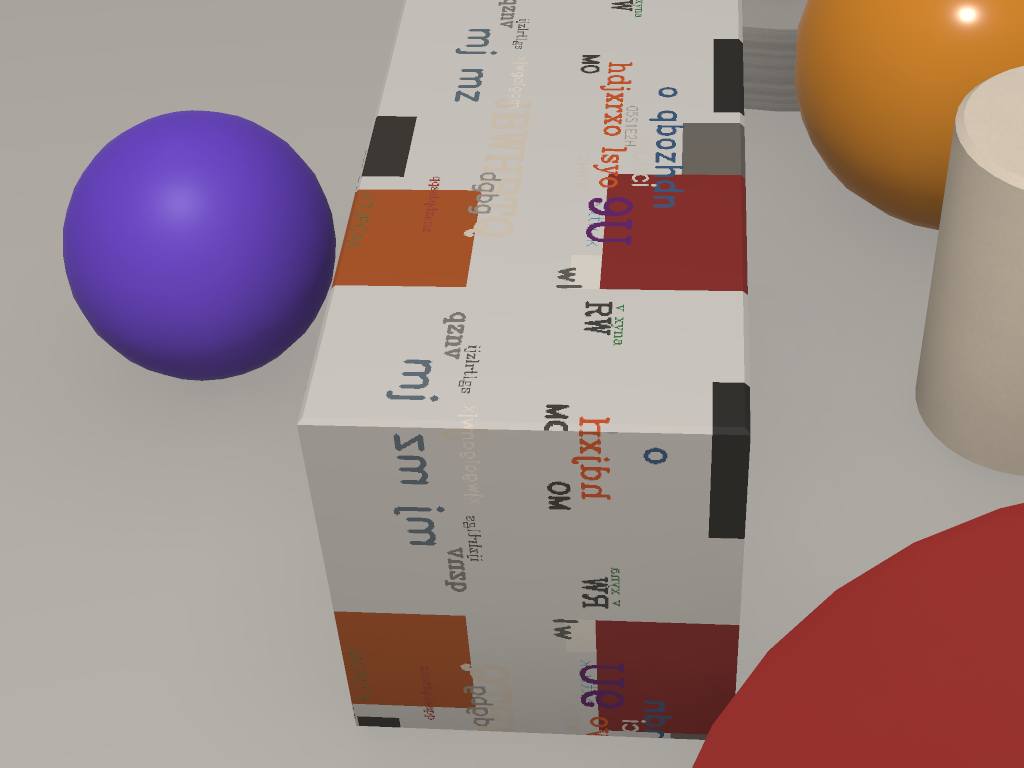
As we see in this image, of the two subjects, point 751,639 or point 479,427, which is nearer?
point 479,427

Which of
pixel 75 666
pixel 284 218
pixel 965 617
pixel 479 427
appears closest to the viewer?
pixel 479 427

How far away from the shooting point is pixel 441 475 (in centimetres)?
25.8

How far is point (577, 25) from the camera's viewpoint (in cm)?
32.7

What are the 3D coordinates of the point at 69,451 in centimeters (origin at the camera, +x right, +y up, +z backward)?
(-9.3, -1.4, -36.0)

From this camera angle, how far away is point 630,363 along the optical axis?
258 millimetres

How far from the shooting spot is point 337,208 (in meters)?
0.417

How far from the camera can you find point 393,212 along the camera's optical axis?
0.288 metres

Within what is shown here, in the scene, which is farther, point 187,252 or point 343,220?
point 343,220

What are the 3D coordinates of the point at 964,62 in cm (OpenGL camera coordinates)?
(9.2, 6.5, -34.8)

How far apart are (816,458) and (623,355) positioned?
10.1 centimetres

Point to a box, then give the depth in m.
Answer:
[541,373], 0.257 m

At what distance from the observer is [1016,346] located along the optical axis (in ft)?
1.043

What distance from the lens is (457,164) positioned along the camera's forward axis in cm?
29.7

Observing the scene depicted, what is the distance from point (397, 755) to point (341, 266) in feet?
0.287

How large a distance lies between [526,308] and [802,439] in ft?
0.340

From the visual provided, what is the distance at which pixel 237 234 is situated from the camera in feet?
1.105

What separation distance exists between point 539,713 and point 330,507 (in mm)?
60
